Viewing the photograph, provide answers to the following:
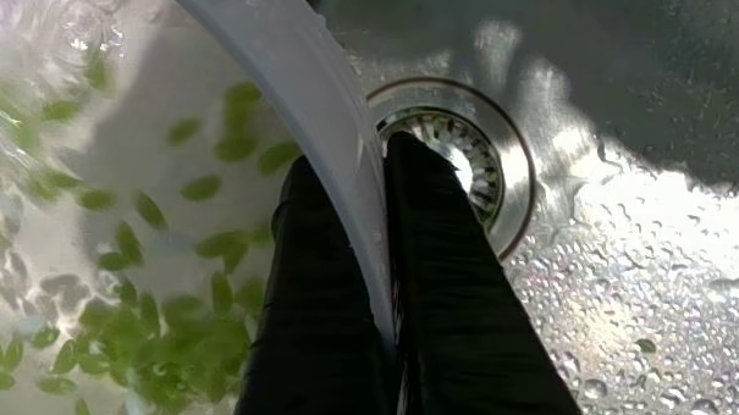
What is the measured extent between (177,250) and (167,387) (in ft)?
0.086

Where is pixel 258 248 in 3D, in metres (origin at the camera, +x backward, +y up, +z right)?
(-0.147, -0.008, -0.021)

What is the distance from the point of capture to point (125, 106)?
0.148 m

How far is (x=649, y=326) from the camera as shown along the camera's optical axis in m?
0.420

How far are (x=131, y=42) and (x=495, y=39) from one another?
0.285 m

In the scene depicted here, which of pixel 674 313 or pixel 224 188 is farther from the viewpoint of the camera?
pixel 674 313

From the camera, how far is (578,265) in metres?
0.425

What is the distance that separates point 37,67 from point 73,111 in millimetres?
11

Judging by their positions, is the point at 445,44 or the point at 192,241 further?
the point at 445,44

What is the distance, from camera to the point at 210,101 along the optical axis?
5.76 inches

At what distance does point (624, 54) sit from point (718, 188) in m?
0.078

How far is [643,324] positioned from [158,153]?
1.098 feet

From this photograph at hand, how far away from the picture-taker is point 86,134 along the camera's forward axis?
0.490ft

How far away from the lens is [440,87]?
1.383 feet

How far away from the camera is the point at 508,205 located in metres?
0.431

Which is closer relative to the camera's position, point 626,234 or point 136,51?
point 136,51

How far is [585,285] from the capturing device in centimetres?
42.7

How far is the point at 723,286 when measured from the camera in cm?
39.9

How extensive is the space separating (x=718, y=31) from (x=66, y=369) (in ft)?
1.064

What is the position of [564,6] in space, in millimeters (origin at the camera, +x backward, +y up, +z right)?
(-386, 97, 93)

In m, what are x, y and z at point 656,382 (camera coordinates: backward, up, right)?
(-0.425, -0.092, 0.149)
